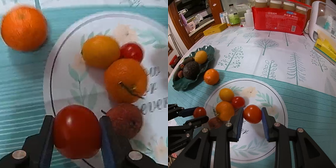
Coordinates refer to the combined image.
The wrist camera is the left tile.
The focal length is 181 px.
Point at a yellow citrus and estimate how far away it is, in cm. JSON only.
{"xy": [100, 52], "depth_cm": 15.8}
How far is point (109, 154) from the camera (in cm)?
8.4
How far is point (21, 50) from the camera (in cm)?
16.2
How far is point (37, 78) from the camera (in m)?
0.166
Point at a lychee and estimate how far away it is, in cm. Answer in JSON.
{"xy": [126, 119], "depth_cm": 13.5}
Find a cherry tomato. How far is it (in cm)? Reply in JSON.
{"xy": [131, 52], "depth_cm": 16.7}
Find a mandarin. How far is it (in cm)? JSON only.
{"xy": [126, 80], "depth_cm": 14.3}
